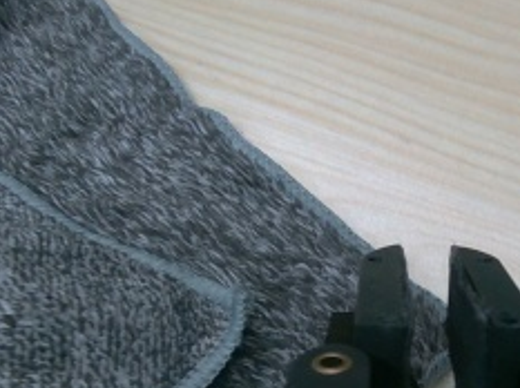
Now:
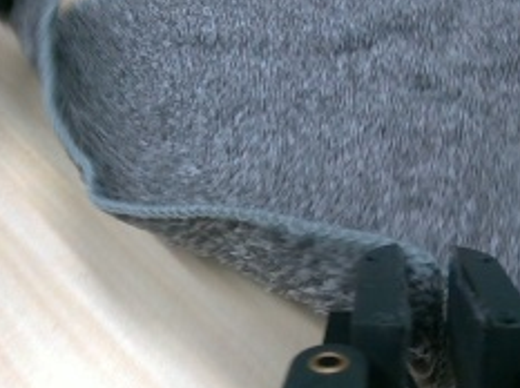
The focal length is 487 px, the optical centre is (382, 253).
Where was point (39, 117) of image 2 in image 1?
out of view
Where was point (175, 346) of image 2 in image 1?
out of view
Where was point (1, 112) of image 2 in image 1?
out of view
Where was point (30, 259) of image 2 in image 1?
out of view
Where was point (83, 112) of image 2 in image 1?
out of view
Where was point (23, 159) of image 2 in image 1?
out of view
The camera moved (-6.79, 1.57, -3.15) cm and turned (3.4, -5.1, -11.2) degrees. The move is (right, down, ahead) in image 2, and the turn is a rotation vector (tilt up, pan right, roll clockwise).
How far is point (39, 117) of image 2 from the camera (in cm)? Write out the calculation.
Match in image 1: out of view, so can't triangulate
Depth ~ 23.1 cm
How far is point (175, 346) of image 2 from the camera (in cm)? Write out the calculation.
Match in image 1: out of view, so can't triangulate
Depth ~ 16.8 cm
